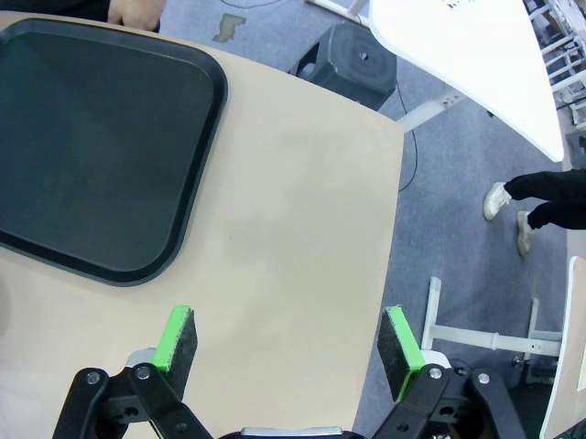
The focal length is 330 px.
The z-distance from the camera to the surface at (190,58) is 1.1 feet.
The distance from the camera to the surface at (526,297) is 5.5 feet.
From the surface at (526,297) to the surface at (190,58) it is 7.1 feet.
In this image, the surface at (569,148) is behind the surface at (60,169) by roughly 7.0 feet.
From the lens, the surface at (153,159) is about 1.0 feet away.
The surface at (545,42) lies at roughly 8.9 feet from the camera.
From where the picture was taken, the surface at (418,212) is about 4.7 feet away.
